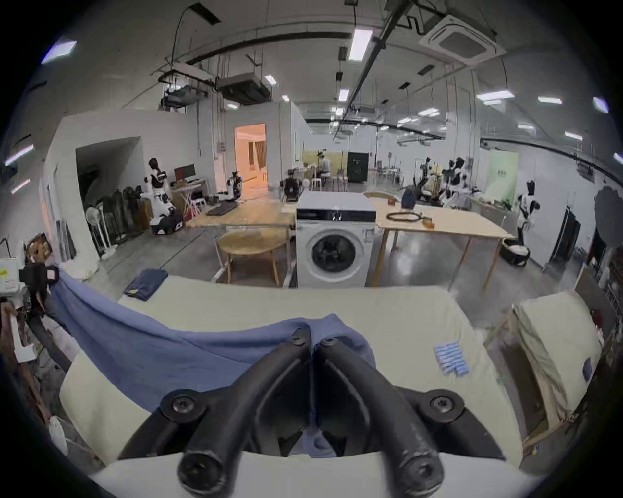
depth of the surface at (197, 268) Roughly 202 centimeters from the viewpoint.
depth of the surface at (301, 222) Roughly 130 centimeters from the viewpoint.
depth of the surface at (325, 160) Roughly 632 centimeters from the viewpoint.
depth of the surface at (424, 232) Roughly 126 centimeters from the viewpoint.
